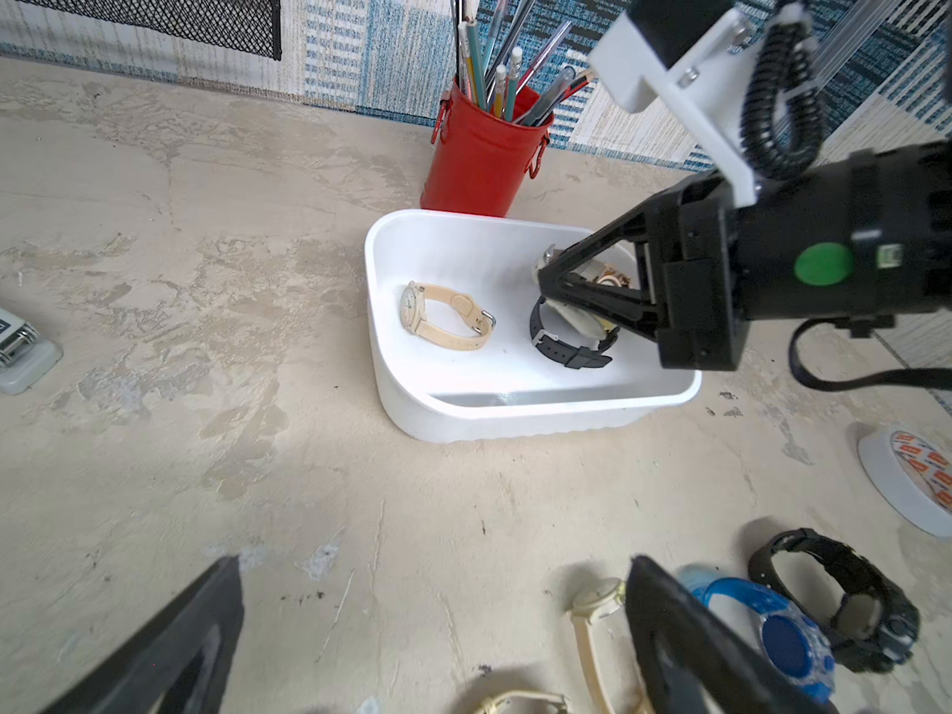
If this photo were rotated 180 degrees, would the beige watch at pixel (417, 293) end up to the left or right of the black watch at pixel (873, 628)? right
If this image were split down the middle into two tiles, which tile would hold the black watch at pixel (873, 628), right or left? right
